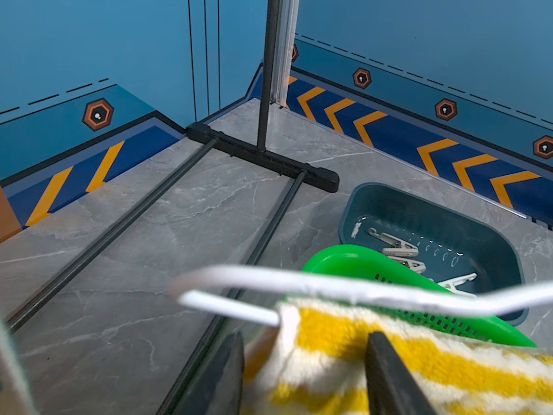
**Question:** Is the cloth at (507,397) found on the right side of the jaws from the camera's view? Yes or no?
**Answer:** yes

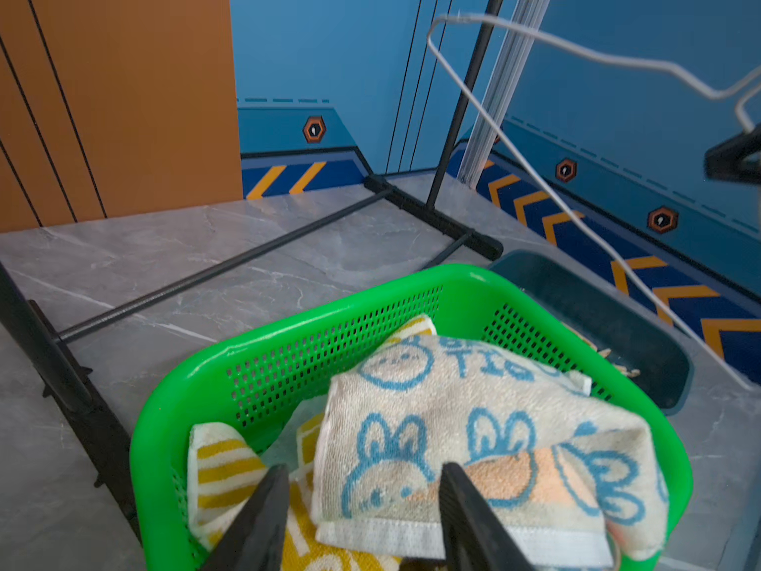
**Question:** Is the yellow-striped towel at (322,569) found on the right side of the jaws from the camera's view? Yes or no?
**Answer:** no

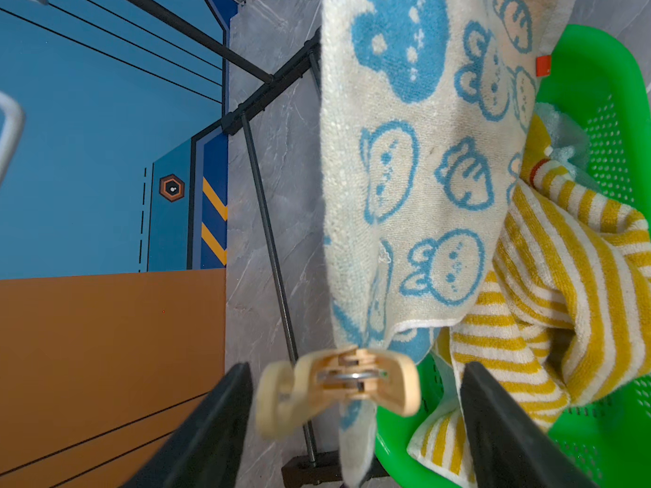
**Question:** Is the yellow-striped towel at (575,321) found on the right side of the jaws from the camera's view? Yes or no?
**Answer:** yes

